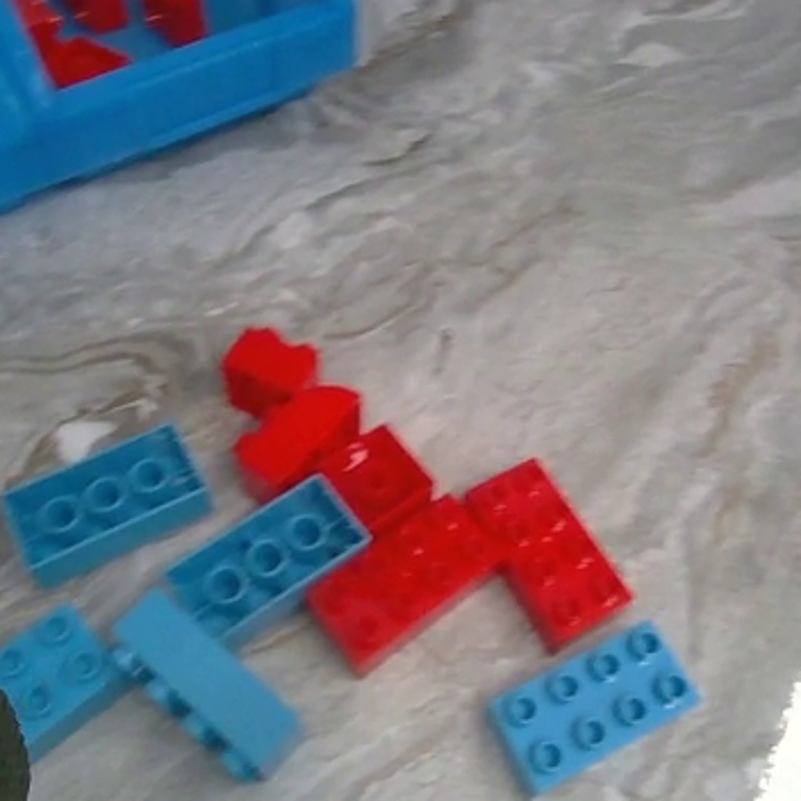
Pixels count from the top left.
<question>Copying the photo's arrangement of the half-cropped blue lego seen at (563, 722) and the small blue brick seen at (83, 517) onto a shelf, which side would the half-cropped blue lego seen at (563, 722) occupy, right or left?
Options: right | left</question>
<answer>right</answer>
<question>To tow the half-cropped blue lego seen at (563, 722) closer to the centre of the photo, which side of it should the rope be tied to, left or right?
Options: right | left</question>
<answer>left</answer>
